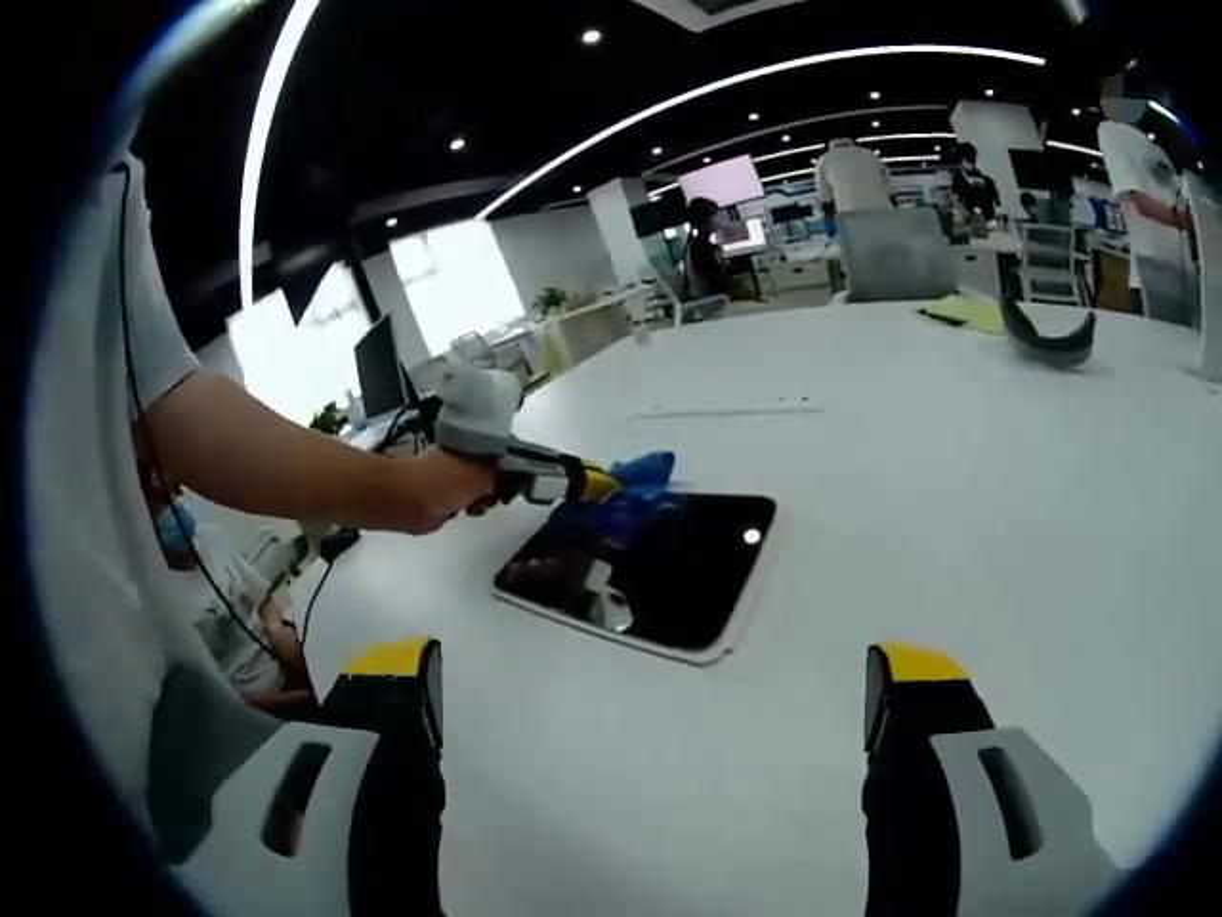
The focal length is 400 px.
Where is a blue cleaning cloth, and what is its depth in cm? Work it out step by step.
Location: (642, 495)
Opposite edges: (585, 531), (675, 463)
Size in pixels = sqrt((675 - 585)**2 + (531 - 463)**2) = 113 px
True size ~ 10.8 cm
Depth = focal length * true size / size in pixels = 400 * 10.8 / 113 = 38.2 cm
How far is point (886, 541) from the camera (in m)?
0.240
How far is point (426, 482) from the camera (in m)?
0.289
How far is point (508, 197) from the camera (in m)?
4.250
